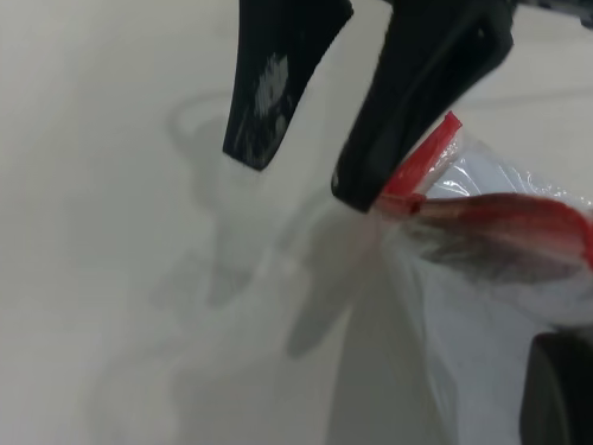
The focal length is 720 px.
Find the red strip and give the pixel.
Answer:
[591,245]

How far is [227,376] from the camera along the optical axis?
0.295 metres

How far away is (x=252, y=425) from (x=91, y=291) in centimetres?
9.2

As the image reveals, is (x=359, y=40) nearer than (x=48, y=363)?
No

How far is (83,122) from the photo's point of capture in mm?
370

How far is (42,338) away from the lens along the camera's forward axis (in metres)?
0.302

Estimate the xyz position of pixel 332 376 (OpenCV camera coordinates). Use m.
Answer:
(0.015, 0.063, 0.296)

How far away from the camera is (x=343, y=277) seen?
324mm

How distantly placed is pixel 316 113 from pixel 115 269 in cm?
13.2

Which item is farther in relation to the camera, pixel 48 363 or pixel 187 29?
pixel 187 29

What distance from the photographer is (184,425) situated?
0.283 meters

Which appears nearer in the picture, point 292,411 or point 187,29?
point 292,411

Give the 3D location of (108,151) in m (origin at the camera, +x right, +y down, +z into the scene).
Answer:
(-0.092, -0.035, 0.360)

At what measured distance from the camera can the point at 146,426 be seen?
283 mm

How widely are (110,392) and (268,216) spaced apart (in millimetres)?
106

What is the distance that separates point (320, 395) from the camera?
0.292 metres

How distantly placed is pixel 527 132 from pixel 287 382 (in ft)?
0.602

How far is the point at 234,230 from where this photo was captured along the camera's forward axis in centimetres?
33.6
